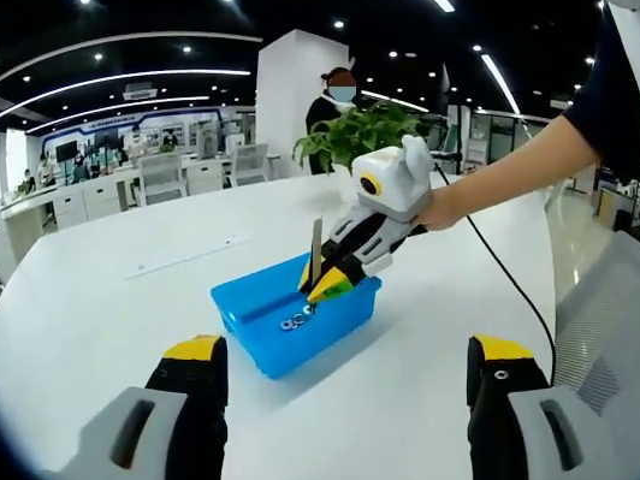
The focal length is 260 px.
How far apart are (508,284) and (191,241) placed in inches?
25.30

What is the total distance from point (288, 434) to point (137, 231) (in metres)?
0.67

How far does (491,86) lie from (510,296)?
5.62m

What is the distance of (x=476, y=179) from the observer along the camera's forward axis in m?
0.25

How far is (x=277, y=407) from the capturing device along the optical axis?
18.8cm

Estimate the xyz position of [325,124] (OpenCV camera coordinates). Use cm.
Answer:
(1.2, -39.0, 79.7)

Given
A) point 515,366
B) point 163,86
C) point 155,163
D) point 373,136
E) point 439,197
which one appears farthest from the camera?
point 163,86

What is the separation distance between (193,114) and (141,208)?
18.270ft

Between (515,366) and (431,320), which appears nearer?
(515,366)

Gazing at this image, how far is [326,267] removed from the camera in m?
0.28

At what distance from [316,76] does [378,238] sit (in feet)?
11.80

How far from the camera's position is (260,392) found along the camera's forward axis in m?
0.20

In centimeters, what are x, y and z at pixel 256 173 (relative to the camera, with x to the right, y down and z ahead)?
(-76.2, -77.5, 289.1)

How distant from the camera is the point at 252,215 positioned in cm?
70.2

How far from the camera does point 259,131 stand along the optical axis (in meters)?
3.59

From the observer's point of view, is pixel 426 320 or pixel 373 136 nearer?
pixel 426 320

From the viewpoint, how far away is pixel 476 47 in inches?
96.54

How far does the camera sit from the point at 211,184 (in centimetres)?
251.9

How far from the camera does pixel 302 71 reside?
288.4 centimetres

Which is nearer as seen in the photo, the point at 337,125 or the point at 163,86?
the point at 337,125

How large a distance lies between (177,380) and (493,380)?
4.29 inches

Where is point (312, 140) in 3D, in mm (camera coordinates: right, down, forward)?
(-29, -317, 767)

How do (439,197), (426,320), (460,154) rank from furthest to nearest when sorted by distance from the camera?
1. (460,154)
2. (426,320)
3. (439,197)
